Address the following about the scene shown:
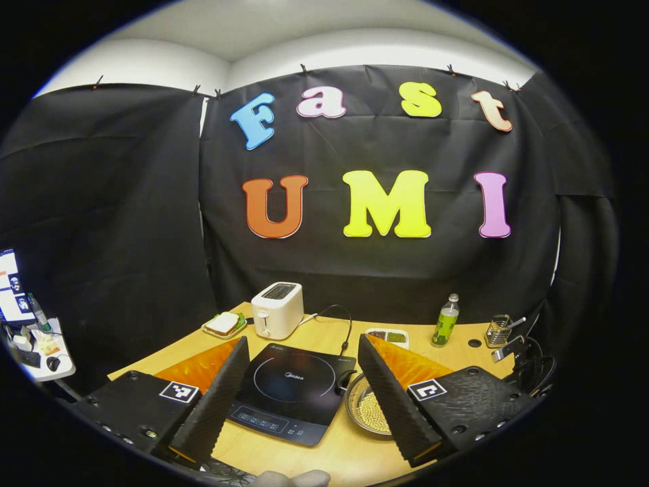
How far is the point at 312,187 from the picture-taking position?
82.5 cm

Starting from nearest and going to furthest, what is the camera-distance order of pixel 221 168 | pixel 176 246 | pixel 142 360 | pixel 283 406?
pixel 283 406 < pixel 142 360 < pixel 176 246 < pixel 221 168

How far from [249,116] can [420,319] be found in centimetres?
130.5

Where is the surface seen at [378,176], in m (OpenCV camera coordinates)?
(0.208, -0.284, 0.762)

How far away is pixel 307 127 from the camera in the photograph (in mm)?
786

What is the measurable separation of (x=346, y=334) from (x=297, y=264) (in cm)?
38.1

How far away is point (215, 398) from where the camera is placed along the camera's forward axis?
0.210 feet

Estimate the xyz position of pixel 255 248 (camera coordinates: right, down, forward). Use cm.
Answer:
(-30.3, 2.5, 92.1)

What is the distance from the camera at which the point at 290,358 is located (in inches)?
19.30

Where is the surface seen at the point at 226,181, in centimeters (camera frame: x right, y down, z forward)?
(-45.4, -33.5, 90.4)

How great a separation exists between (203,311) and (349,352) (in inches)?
30.70

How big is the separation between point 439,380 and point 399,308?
0.817 m

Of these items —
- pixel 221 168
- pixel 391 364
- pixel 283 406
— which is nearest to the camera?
pixel 391 364

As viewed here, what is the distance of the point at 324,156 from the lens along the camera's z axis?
79.4 centimetres

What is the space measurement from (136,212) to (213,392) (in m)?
0.968

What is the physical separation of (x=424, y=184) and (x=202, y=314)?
121.6 cm

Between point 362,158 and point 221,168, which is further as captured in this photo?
point 221,168

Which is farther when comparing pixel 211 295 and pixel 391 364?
pixel 211 295

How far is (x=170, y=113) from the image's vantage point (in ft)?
2.262

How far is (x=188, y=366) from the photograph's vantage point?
0.272 ft

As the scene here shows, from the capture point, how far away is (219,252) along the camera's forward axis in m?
0.969

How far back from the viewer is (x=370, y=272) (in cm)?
82.1
